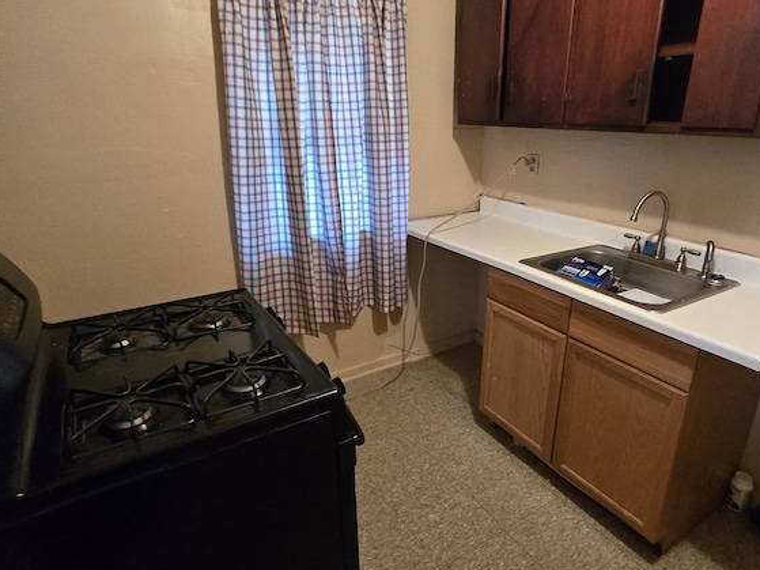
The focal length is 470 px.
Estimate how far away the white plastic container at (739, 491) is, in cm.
178.8
